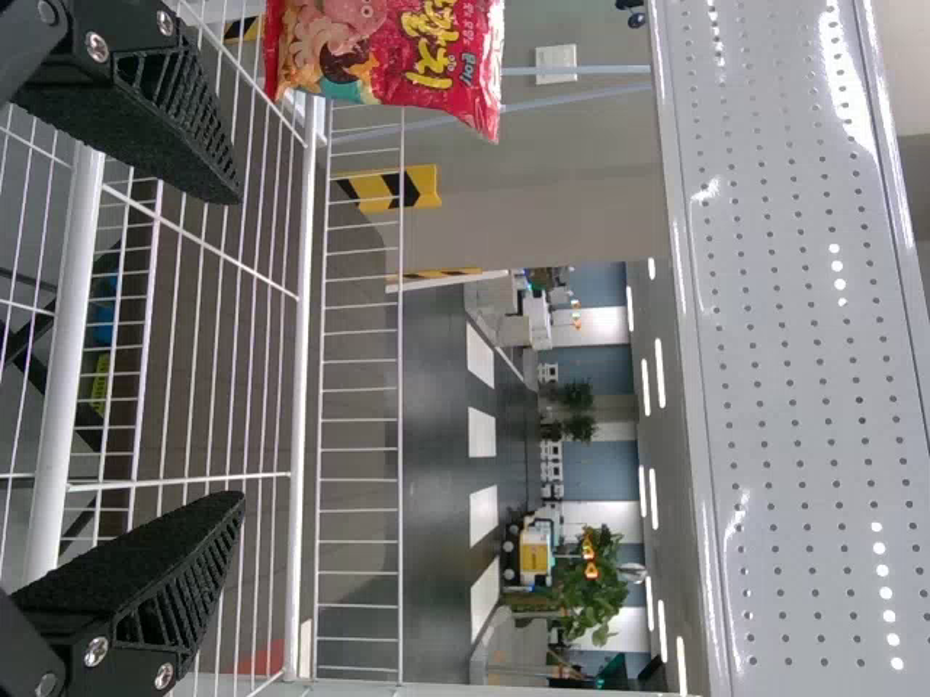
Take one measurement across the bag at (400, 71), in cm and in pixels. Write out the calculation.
Actual size: about 22.2 cm
Edges: (265, 71), (502, 71)
Size in pixels = 502 - 265 = 237 px
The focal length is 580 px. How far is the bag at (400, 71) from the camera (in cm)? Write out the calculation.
Depth = focal length * actual size / size in pixels = 580 * 22.2 / 237 = 54.3 cm
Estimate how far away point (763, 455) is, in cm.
45.4
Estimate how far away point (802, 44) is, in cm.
51.4
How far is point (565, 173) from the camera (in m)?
1.603
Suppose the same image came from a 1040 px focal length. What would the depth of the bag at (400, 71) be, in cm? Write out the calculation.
Depth = focal length * actual size / size in pixels = 1040 * 22.2 / 237 = 97.4 cm
